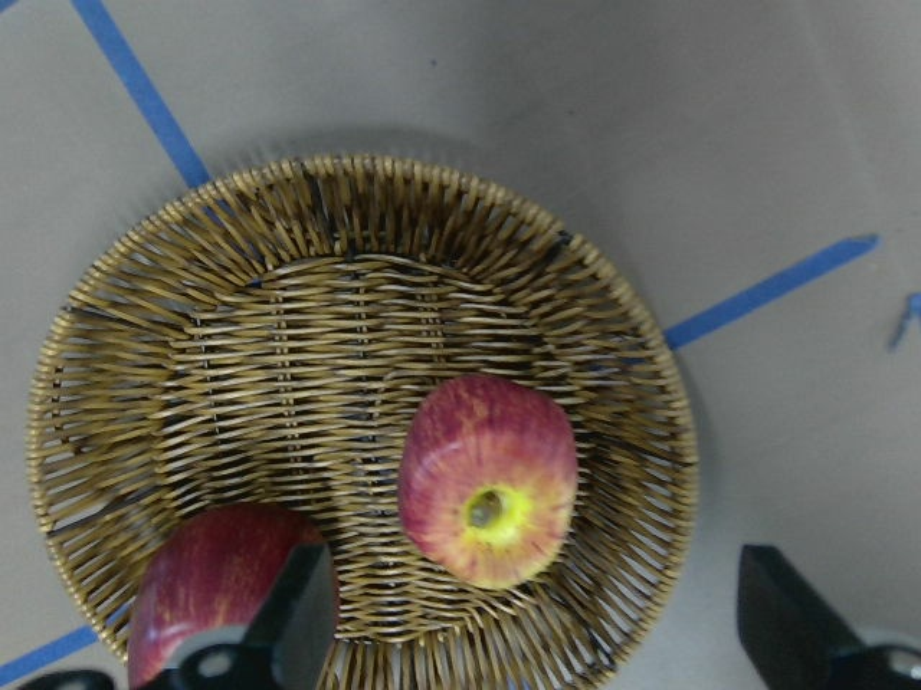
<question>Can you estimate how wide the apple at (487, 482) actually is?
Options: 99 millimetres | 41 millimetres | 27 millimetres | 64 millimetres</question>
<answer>64 millimetres</answer>
